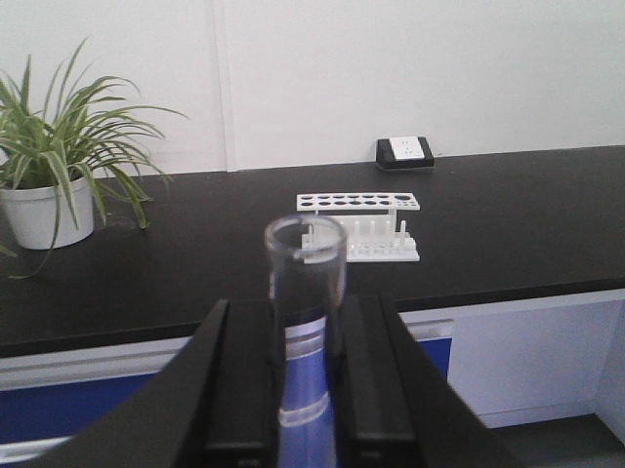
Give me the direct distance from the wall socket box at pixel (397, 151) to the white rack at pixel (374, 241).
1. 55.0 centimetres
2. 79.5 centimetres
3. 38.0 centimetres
1

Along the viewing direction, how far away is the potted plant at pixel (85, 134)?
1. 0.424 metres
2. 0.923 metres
2

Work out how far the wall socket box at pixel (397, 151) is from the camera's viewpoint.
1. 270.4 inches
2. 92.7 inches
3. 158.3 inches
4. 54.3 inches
4

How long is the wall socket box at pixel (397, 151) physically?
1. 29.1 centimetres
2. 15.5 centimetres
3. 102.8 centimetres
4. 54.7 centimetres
2

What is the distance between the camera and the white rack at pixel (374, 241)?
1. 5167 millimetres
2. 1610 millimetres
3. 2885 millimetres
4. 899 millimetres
4

